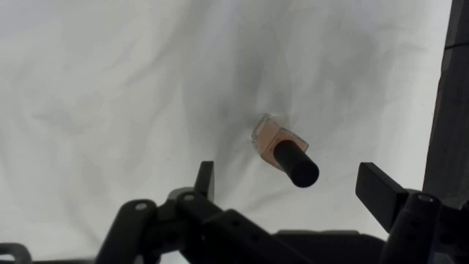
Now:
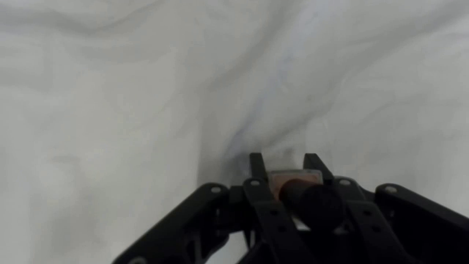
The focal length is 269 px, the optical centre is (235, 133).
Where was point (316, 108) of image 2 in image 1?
[266, 38]
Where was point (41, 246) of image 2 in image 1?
[47, 174]
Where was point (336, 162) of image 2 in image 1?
[286, 83]
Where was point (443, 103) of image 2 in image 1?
[373, 25]
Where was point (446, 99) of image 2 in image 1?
[376, 21]
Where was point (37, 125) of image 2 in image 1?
[17, 71]
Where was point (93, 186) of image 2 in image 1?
[81, 121]
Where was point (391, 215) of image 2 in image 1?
on the gripper
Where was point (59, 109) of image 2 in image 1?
[34, 55]
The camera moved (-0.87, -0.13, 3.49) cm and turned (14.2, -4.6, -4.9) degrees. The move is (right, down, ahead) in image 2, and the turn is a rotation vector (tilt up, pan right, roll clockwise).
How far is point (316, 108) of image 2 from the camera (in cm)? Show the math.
Match in image 1: (266, 38)
Lens distortion: small
With the camera's turn undone = (266, 38) rotated by (-14.2, 4.6, 4.9) degrees = (291, 111)
Shift in x = 291 - 316 = -25 px
Pixels from centre = 291 - 235 = 56 px
Depth = (focal length * move right - pixels from centre * move ahead) / shift = (269 * (-0.87) - 56 * 3.49) / (-25) = (-234.03 - 195.44) / (-25) = -429.47 / (-25) = 17.2 cm
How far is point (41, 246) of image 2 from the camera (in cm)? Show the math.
Match in image 1: (47, 174)
Lens distortion: small
With the camera's turn undone = (47, 174) rotated by (-14.2, 4.6, 4.9) degrees = (62, 226)
Shift in x = 62 - 41 = 21 px
Pixels from centre = 62 - 235 = -173 px
Depth = (focal length * move right - pixels from centre * move ahead) / shift = (269 * (-0.87) - (-173) * 3.49) / 21 = (-234.03 - (-603.77)) / 21 = 369.74 / 21 = 17.6 cm
